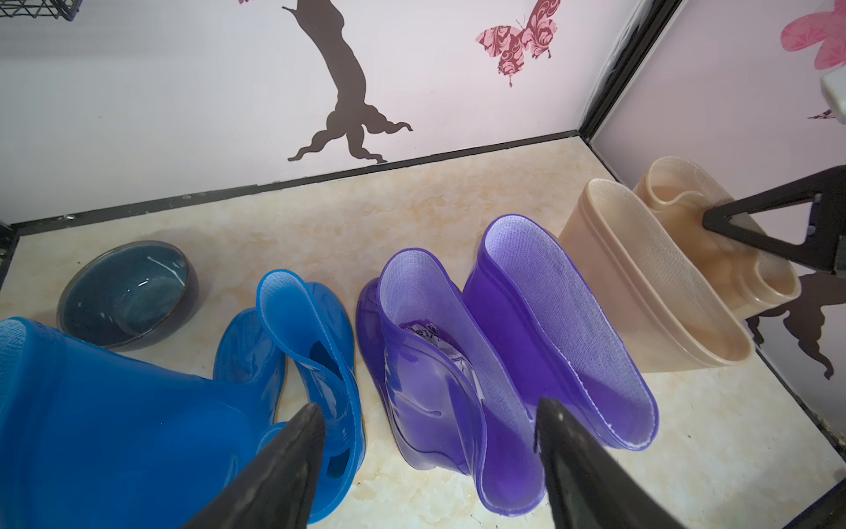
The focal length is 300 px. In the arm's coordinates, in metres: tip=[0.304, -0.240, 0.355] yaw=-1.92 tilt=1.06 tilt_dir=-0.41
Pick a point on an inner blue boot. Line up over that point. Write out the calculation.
Inner blue boot: at (304, 318)
Spot straight below the gripper: (396, 454)
Gap right in the image ≈ -0.069 m
Gap up in the image ≈ 0.062 m
Image right, in the arm's axes = (cos(yaw), sin(yaw)) = (cos(-1.92), sin(-1.92)) = (-0.342, -0.940)
Image up, in the arm's axes = (-sin(yaw), cos(yaw)) = (0.940, -0.342)
Move = gap right * image right + gap up * image up = -0.069 * (-0.342, -0.940) + 0.062 * (0.940, -0.342) = (0.082, 0.044) m
New position = tip + move = (0.304, -0.240) + (0.082, 0.044) = (0.386, -0.196) m
Distance to move = sqrt(0.082^2 + 0.044^2) = 0.093 m
Lined up before moving (within 0.02 m)? 0.093 >= 0.02, so no
